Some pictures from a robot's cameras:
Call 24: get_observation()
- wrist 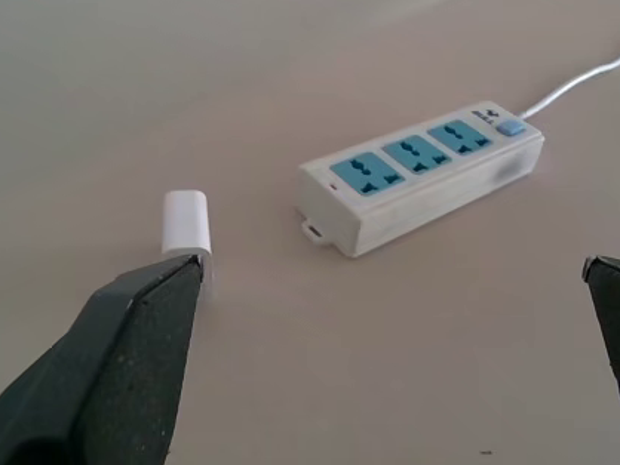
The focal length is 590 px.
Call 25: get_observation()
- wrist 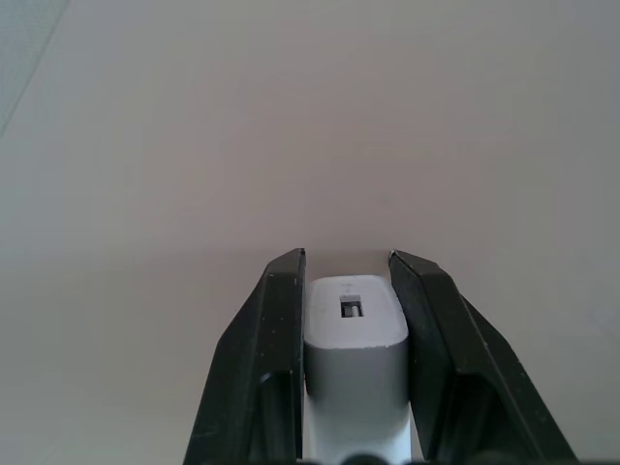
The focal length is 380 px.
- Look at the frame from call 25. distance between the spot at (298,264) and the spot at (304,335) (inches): 0.7
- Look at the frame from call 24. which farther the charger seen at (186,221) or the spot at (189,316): charger seen at (186,221)
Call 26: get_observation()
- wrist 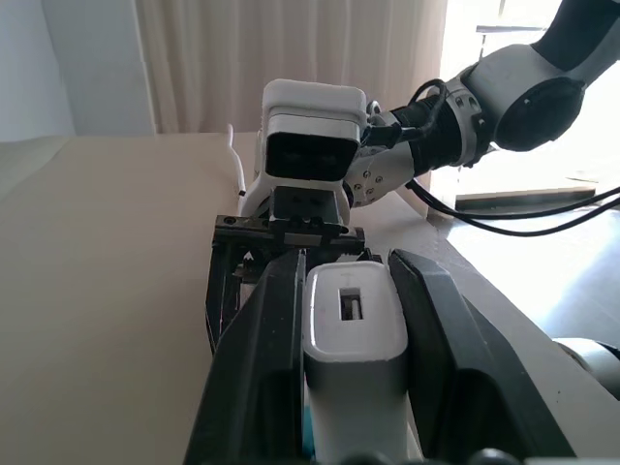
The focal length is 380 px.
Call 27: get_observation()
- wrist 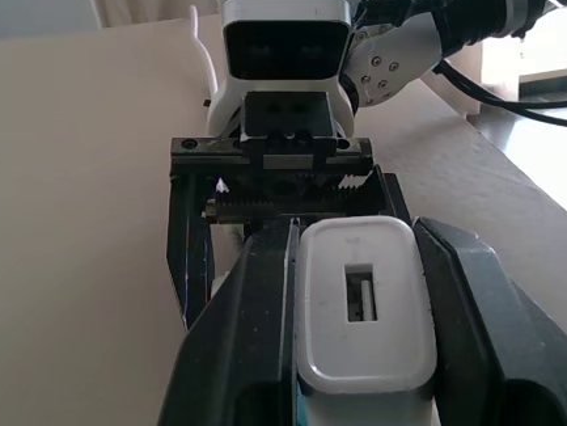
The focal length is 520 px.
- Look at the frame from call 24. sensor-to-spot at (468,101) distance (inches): 19.5
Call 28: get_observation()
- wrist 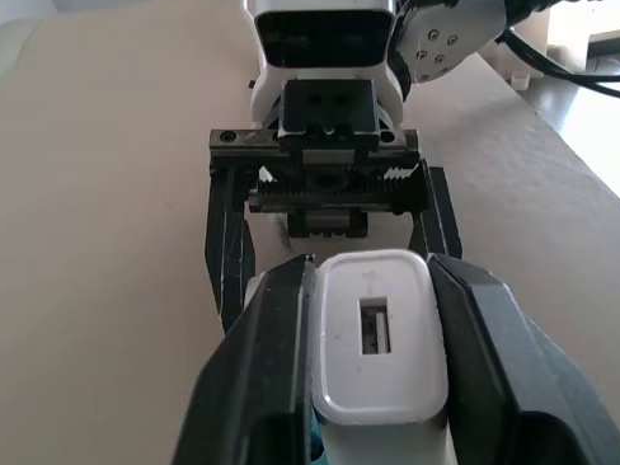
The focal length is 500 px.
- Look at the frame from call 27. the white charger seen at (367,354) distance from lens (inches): 3.0
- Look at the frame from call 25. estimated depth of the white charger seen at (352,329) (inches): 3.1
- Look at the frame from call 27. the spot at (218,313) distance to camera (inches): 2.9
